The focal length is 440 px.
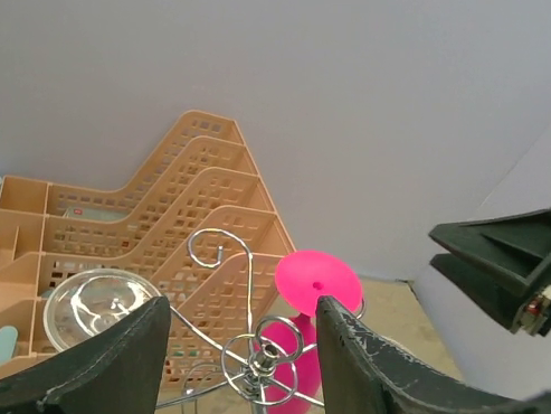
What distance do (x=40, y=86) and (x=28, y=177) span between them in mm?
160

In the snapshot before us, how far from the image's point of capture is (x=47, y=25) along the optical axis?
58.4 cm

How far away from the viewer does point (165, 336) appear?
0.444 ft

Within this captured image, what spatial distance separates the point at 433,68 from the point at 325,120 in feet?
0.67

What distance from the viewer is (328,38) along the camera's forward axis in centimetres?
68.9

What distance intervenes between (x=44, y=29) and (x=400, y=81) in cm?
55.6

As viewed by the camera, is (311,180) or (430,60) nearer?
(430,60)

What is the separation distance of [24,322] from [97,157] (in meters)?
0.30

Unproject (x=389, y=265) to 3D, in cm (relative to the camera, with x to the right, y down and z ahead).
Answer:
(27.9, 14.5, 106.5)

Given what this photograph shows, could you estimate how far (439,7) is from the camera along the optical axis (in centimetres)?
70.1

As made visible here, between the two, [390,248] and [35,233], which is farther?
[390,248]

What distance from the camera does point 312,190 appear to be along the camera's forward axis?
2.837ft

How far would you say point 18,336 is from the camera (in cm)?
50.9

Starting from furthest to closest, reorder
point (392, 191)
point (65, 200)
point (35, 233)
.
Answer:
1. point (392, 191)
2. point (65, 200)
3. point (35, 233)

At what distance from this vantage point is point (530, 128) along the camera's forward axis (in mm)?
899

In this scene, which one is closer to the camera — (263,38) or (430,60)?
(263,38)

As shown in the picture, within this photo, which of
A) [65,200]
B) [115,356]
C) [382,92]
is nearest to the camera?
[115,356]

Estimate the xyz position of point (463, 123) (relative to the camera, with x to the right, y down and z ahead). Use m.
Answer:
(0.362, -0.160, 0.852)

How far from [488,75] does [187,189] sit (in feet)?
1.93

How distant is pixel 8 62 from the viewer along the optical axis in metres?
0.60

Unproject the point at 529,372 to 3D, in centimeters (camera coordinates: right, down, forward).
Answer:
(48.5, 31.5, 81.5)

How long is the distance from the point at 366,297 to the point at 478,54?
1.734 ft

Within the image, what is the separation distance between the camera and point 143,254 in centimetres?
62.8
